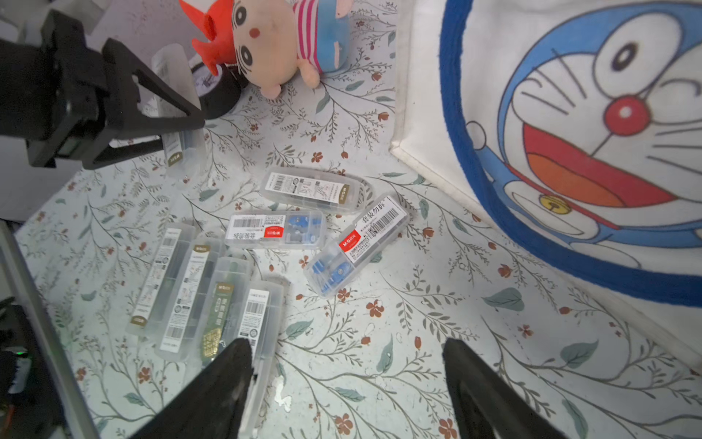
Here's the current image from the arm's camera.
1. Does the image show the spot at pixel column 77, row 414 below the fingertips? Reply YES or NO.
YES.
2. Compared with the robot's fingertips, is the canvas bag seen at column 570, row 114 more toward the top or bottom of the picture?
Top.
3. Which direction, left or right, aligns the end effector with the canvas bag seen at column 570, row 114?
Right.
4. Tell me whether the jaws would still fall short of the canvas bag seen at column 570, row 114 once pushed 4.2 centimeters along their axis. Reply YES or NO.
YES.
